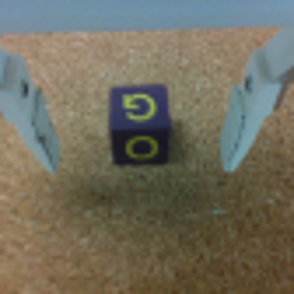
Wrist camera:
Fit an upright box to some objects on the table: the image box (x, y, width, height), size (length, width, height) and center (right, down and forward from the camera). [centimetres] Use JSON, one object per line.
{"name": "dark purple cube", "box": [108, 84, 64, 80], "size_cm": [3.6, 3.5, 3.5], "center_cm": [-0.5, -1.2, 22.4]}

